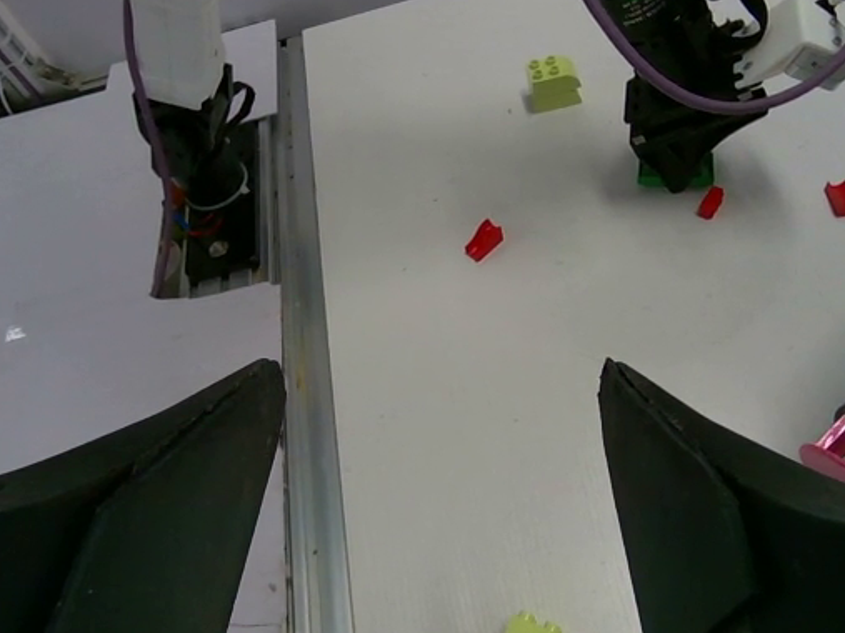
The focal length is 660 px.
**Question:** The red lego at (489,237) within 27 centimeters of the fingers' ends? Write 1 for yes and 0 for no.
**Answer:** 0

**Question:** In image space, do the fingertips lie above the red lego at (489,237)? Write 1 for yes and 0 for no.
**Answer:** 0

